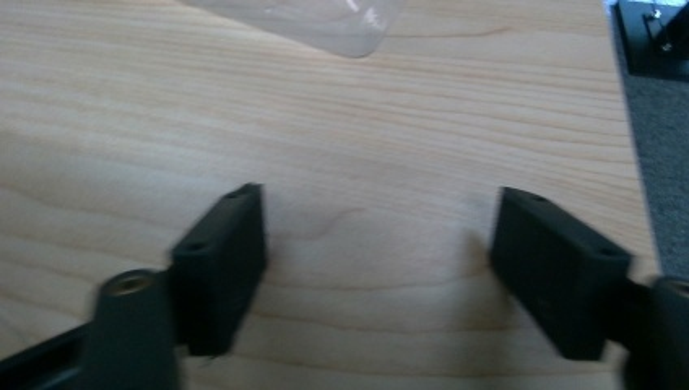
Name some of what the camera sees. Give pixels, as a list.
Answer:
- clear plastic lid (316, 21)

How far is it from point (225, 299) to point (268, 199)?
0.05 m

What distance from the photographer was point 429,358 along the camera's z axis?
92mm

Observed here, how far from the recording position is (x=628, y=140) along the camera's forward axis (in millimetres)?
123

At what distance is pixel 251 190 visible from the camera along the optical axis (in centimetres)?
8.6

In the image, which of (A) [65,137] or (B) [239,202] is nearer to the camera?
(B) [239,202]

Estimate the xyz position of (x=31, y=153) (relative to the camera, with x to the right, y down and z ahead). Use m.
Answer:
(-0.108, -0.014, 0.121)

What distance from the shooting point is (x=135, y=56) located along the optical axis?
14.3 centimetres

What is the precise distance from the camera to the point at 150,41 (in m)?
0.15

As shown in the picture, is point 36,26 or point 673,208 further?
point 673,208

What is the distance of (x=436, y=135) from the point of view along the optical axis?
0.12 metres

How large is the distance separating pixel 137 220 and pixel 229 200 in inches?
1.88

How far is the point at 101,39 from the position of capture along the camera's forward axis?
0.15 m

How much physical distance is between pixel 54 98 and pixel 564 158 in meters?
0.19

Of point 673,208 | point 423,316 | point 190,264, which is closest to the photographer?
point 190,264

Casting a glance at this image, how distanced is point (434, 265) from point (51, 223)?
0.12m

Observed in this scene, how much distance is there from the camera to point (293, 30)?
0.15 metres

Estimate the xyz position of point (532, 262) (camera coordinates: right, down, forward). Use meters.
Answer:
(0.040, 0.015, 0.075)
